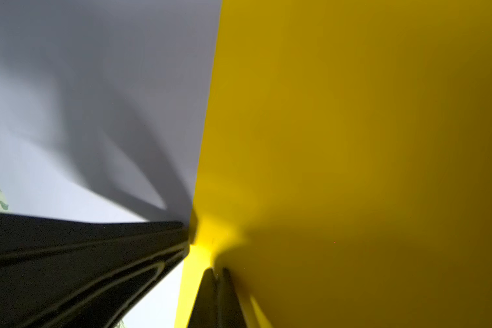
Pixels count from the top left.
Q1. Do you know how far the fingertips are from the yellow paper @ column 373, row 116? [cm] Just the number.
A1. 8.2

